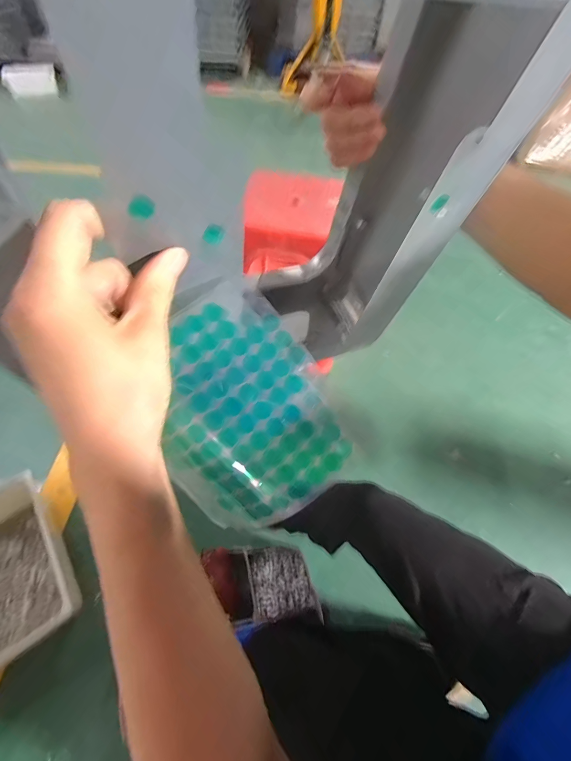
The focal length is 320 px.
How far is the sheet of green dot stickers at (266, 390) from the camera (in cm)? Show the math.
Endpoints: (239, 281), (239, 528)
Actual size ≈ 15.0 cm
Apparent size = 528 - 281 = 247 px
Distance from the camera = focal length × actual size / apparent size = 320 × 15.0 / 247 = 19.4 cm
